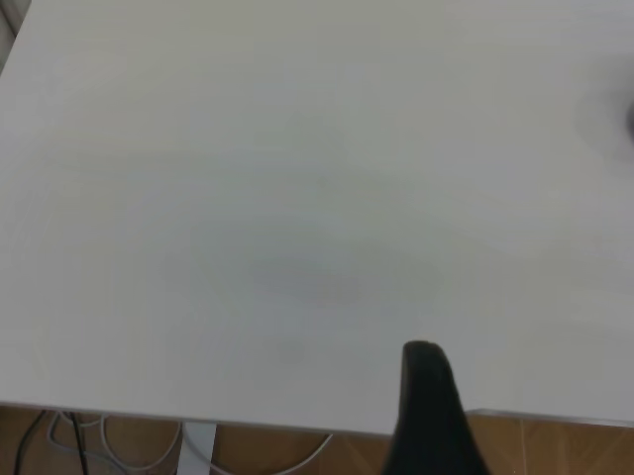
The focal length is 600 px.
**Question:** Report the depth value at the spot at <77, 138>. Report lengths in inches. No need to be exact. Write numbers in words.
**Answer:** Twenty-two inches

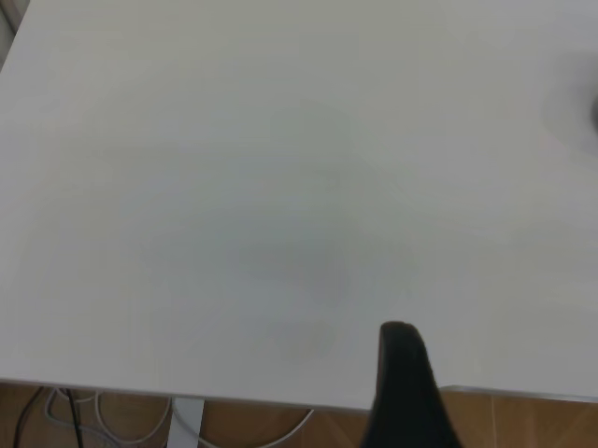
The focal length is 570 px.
**Question:** Report the depth value at the spot at <174, 204>. Report lengths in inches. No need to be exact. Write numbers in words.
**Answer:** Twenty-one inches

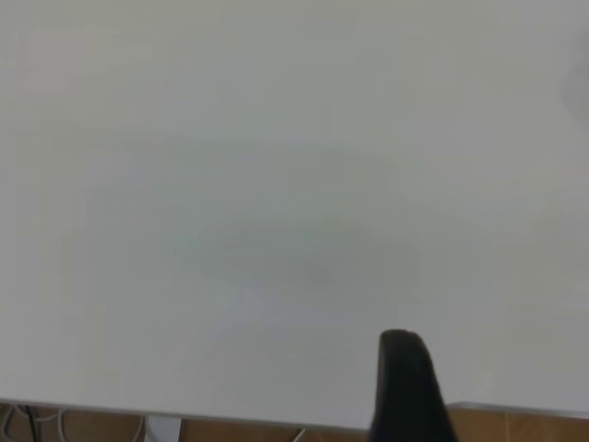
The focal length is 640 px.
**Question:** Report the depth value at the spot at <97, 3>. Report lengths in inches. No need to be exact. Write numbers in words.
**Answer:** Twenty-four inches

